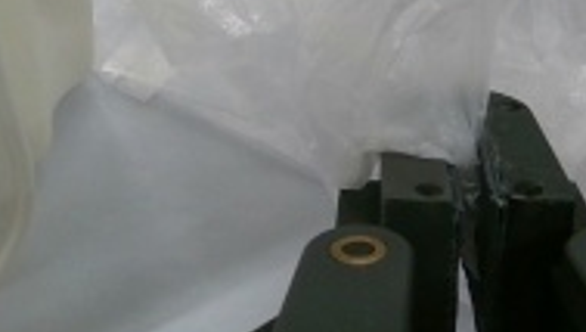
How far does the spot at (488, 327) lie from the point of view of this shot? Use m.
About 0.081 m.
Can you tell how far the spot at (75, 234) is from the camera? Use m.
About 0.123 m.
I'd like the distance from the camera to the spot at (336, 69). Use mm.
About 103 mm.
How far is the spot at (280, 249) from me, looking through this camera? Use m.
About 0.123 m.
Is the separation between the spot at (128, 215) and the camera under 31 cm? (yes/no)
Yes.
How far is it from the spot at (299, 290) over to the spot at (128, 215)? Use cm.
About 6.5 cm.
